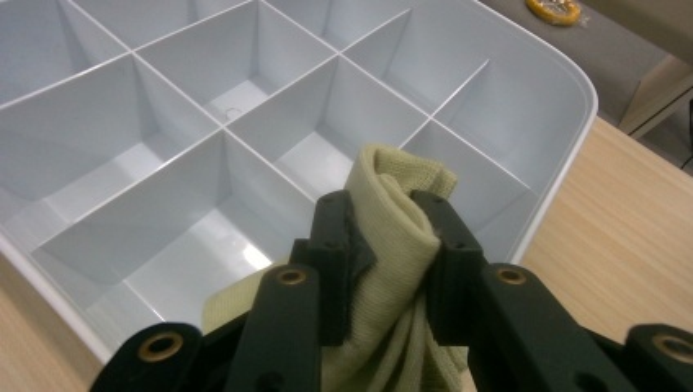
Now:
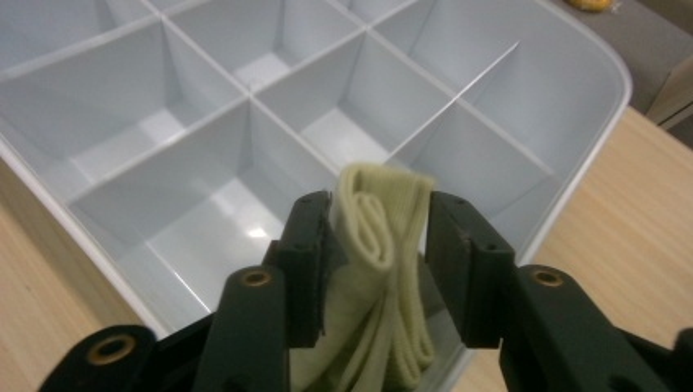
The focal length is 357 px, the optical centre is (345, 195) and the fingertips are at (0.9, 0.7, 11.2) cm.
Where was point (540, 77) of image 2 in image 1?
[512, 93]
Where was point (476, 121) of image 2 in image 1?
[453, 139]
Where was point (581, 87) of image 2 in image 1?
[551, 102]
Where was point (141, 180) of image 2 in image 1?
[116, 219]
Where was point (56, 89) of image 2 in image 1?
[27, 128]
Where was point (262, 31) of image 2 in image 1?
[236, 61]
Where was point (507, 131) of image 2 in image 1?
[485, 146]
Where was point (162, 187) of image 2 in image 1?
[139, 222]
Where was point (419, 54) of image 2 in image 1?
[394, 75]
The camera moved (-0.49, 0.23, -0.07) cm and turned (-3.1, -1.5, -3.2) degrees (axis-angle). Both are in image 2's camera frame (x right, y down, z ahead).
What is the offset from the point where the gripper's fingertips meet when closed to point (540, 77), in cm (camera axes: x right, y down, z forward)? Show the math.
Same point in image 1: (512, 93)
Lens distortion: small
With the camera's turn undone = (512, 93) rotated by (3.1, 1.5, 3.2) degrees = (533, 80)
Shift in x = 533 - 540 = -7 px, too small to triangulate
Depth by eye ≈ 21.2 cm
Right of the camera ≈ 11.7 cm
Down from the camera ≈ -7.1 cm
From the fingertips = (right, down, depth) - fingertips = (11.7, -7.1, 21.2) - (0.9, 0.7, 11.2) = (10.8, -7.8, 10.0) cm
Would the fingertips close on that exact spot? no
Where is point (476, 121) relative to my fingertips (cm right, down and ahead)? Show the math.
Same point in image 1: (453, 139)
Lens distortion: small
With the camera's turn undone = (453, 139) rotated by (3.1, 1.5, 3.2) degrees = (468, 125)
Shift in x = 468 - 476 = -8 px, too small to triangulate
Depth by eye ≈ 17.7 cm
Right of the camera = (x - centre x) · depth / focal length = (476 - 345) · 17.7 / 357 = 6.5 cm
Down from the camera = (y - centre y) · depth / focal length = (121 - 195) · 17.7 / 357 = -3.7 cm
From the fingertips = (right, down, depth) - fingertips = (6.5, -3.7, 17.7) - (0.9, 0.7, 11.2) = (5.6, -4.4, 6.5) cm
Would the fingertips close on that exact spot? no
